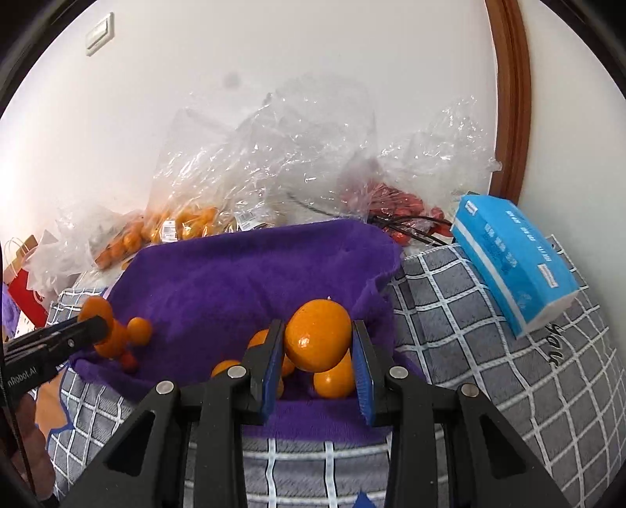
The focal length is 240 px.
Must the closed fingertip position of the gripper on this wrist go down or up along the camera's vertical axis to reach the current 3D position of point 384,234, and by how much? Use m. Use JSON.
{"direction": "up", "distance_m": 0.072}

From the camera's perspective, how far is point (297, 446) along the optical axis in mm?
136

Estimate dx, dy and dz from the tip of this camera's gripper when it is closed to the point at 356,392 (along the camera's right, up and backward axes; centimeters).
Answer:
(2.6, -5.0, -2.0)

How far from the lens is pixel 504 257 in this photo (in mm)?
174

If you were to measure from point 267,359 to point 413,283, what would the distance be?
0.189m

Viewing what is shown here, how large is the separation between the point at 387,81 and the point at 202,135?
1.017ft

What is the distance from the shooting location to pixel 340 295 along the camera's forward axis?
224mm

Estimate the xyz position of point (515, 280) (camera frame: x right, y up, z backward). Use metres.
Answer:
(0.175, -0.013, -0.160)

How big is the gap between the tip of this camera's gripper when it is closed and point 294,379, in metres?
0.071

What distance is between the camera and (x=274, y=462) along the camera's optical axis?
0.420ft

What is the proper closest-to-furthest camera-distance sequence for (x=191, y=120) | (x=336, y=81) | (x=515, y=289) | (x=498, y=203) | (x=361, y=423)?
(x=361, y=423) → (x=515, y=289) → (x=498, y=203) → (x=191, y=120) → (x=336, y=81)

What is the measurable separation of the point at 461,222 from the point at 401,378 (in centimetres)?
23.3

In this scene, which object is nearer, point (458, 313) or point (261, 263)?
point (458, 313)

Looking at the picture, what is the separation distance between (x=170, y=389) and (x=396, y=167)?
37.6cm

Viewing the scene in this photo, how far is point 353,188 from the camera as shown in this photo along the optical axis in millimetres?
270

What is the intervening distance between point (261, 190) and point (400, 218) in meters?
0.182

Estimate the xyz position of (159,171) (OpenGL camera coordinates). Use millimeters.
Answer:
(-264, 159, -319)

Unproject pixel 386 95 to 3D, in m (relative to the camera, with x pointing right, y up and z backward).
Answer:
(0.116, 0.286, -0.318)

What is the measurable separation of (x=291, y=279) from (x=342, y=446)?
176mm

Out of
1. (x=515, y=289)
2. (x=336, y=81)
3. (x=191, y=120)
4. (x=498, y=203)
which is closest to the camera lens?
(x=515, y=289)

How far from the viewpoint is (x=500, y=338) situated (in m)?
0.161

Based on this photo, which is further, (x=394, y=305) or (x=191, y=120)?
(x=191, y=120)

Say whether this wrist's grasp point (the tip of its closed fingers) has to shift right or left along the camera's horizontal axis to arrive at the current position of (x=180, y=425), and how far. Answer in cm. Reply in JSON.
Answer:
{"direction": "left", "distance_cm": 4.5}

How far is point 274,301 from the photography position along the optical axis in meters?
0.239

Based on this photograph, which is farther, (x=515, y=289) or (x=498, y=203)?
(x=498, y=203)

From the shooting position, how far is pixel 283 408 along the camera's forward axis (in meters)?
0.130

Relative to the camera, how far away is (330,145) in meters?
0.234
